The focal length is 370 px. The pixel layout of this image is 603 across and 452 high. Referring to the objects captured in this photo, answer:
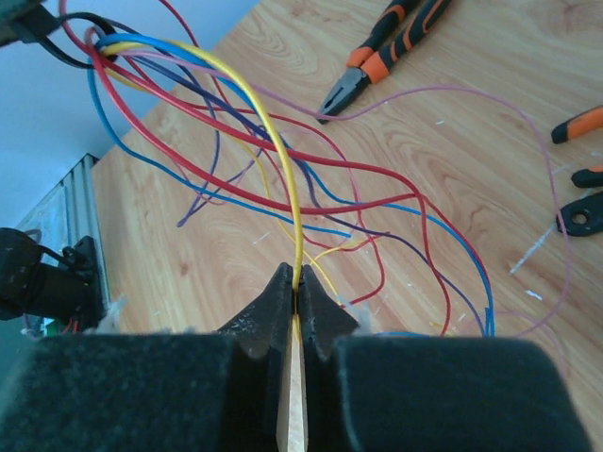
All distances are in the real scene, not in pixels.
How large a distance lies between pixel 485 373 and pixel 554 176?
0.29m

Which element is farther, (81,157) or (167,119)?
(81,157)

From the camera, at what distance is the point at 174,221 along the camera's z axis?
0.46m

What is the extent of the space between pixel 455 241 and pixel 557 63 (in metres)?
0.17

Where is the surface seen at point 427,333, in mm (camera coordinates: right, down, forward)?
(90, 76, 260)

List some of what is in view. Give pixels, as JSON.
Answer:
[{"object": "wires", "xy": [295, 226]}]

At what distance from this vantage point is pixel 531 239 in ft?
0.83

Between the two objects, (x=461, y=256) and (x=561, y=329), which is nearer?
(x=561, y=329)

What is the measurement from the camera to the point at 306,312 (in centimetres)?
9.5

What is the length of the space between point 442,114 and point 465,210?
3.94 inches

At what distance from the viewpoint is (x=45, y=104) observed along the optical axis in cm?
59.2

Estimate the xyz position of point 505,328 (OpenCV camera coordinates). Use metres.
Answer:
(0.132, 0.067, 0.238)

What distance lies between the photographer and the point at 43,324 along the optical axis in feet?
1.62

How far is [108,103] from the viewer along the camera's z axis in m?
0.62

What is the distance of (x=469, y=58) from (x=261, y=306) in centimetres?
34.3

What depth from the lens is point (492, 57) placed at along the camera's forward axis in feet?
1.07

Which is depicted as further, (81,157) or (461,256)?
(81,157)

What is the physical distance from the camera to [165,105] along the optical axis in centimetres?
60.3
